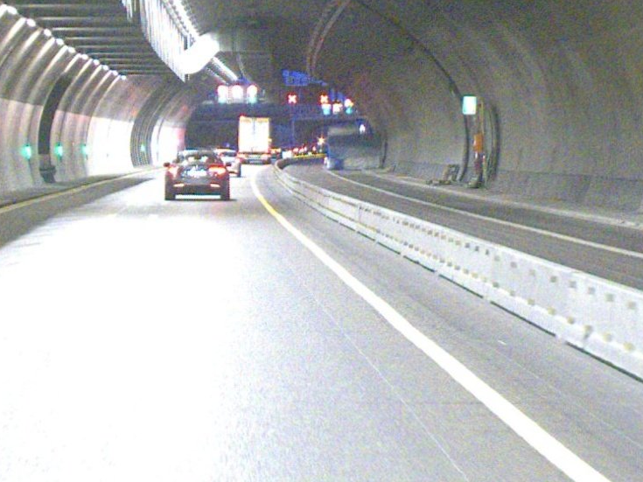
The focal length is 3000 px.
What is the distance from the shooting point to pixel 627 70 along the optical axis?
74743 mm

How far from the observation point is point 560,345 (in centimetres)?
2339

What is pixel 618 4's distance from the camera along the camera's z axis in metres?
69.6

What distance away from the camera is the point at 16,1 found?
72.1 meters

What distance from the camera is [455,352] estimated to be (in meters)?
22.4

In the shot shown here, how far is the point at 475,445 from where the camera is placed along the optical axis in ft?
50.6

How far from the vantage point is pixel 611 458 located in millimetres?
14930

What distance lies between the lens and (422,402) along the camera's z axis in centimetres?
1817

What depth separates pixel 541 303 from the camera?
26698mm
